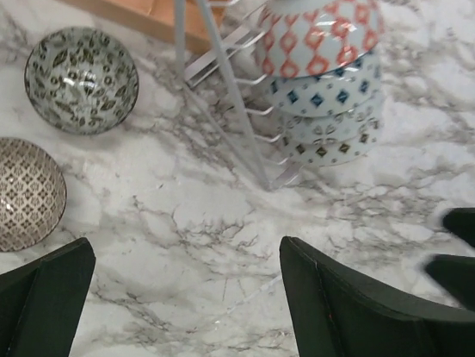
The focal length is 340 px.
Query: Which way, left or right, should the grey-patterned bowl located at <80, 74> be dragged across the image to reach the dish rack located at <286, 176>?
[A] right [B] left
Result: A
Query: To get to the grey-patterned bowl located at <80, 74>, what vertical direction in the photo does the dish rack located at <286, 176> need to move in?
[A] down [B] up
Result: B
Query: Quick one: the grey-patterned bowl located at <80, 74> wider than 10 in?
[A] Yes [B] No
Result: B
